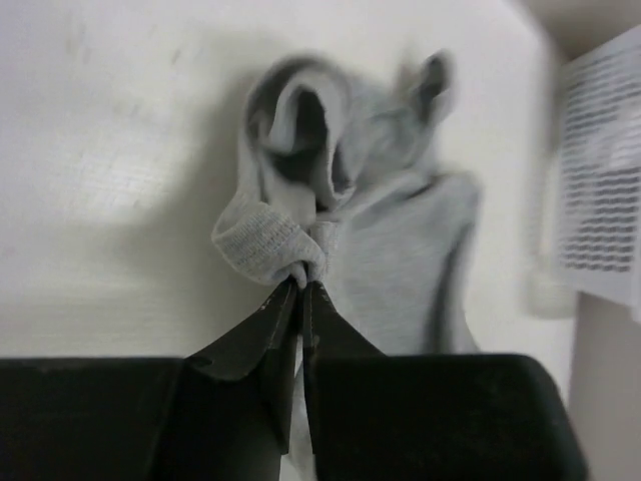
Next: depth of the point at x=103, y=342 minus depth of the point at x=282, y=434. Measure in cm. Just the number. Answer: 8.7
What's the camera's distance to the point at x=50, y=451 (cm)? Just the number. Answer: 3.0
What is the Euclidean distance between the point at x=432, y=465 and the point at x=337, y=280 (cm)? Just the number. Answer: 21.5
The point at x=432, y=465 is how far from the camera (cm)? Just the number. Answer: 2.9
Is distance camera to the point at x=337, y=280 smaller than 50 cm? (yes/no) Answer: Yes
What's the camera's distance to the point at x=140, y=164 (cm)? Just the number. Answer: 17.5
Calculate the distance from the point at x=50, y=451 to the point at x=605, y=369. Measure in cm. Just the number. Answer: 75.4
